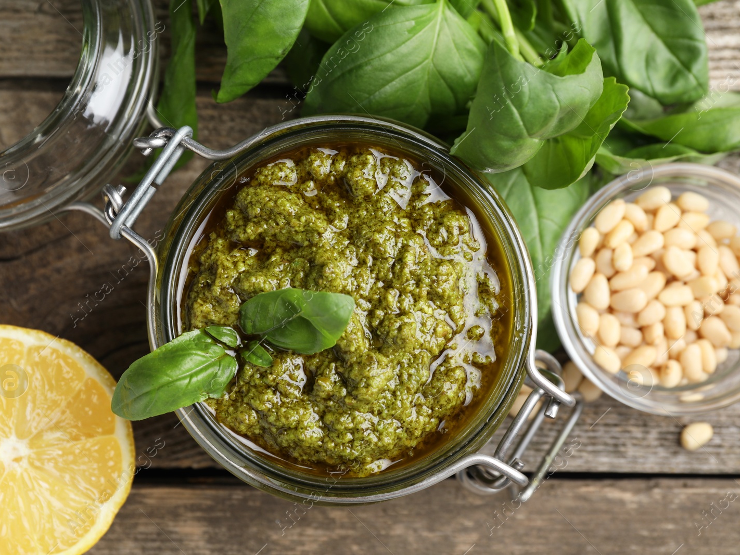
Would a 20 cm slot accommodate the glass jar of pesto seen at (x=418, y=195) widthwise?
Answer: Yes
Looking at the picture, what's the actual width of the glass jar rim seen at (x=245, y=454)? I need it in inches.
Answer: Roughly 3.8 in
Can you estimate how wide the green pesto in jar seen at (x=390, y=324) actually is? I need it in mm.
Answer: Roughly 78 mm
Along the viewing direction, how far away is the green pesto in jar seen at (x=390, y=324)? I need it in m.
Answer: Roughly 0.226 m
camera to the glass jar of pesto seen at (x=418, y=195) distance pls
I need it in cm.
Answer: Roughly 24.0 cm
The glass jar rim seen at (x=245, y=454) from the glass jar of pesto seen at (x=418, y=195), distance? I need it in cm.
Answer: Roughly 7.7 cm
